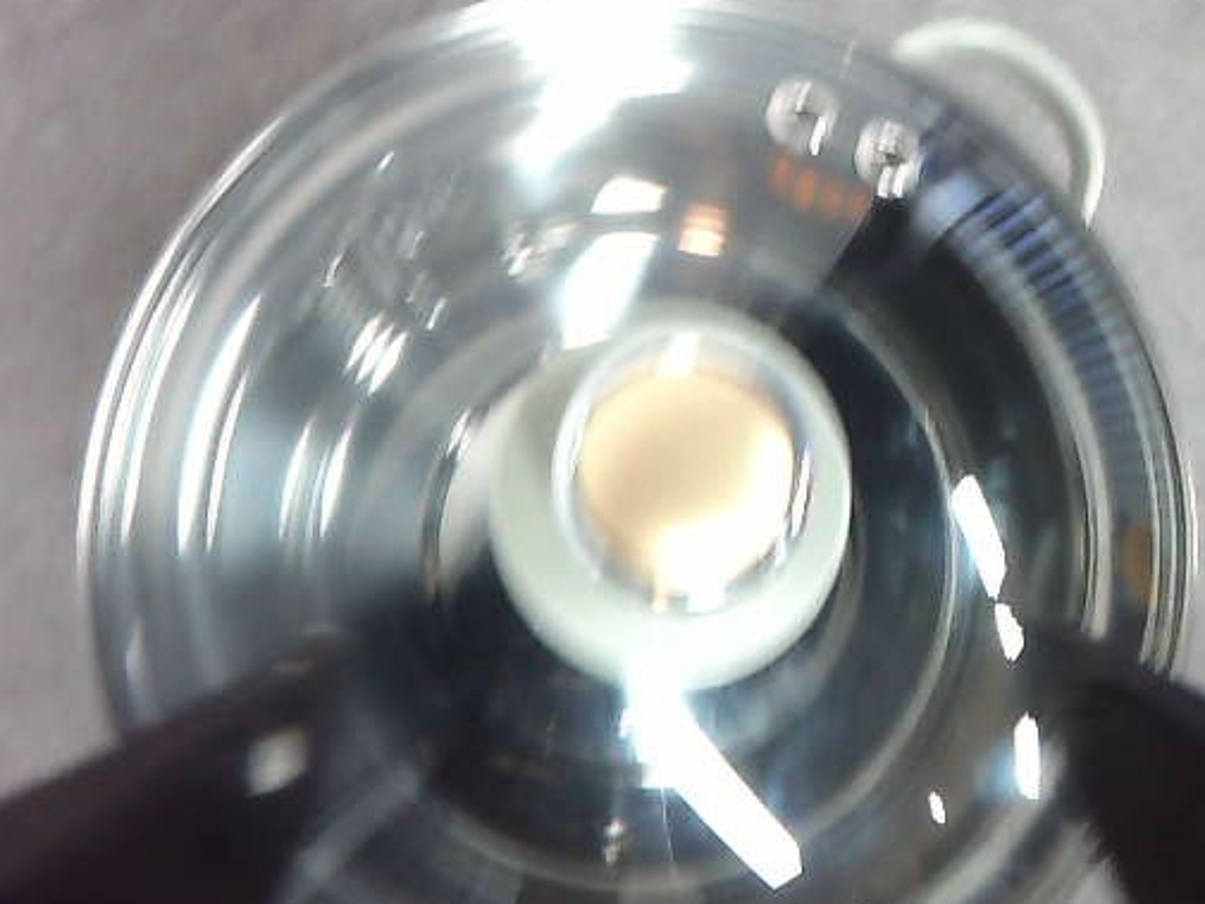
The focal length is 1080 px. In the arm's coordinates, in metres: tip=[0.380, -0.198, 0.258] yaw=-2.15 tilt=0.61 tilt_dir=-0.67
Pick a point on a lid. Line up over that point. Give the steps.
Lid: at (349, 347)
Going straight down, the gripper lands at: (672, 681)
Error right in the picture ≈ -0.082 m
Error up in the picture ≈ 0.087 m
Picture right, in the arm's axes = (cos(yaw), sin(yaw)) = (cos(-2.15), sin(-2.15)) = (-0.547, -0.837)
Picture up, in the arm's axes = (-sin(yaw), cos(yaw)) = (0.837, -0.547)
Move = error right × picture right + error up × picture up = -0.082 × (-0.547, -0.837) + 0.087 × (0.837, -0.547) = (0.118, 0.021) m
New position = tip + move = (0.380, -0.198) + (0.118, 0.021) = (0.498, -0.177) m
Length of the move = √(0.118² + 0.021²) = 0.120 m
Lined up before the move (within 0.02 m)? 0.120 ≥ 0.02, so no
